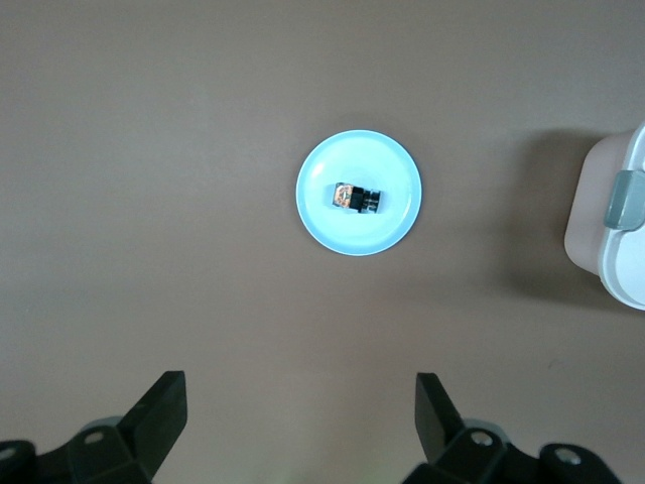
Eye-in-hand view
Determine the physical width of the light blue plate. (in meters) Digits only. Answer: 0.186
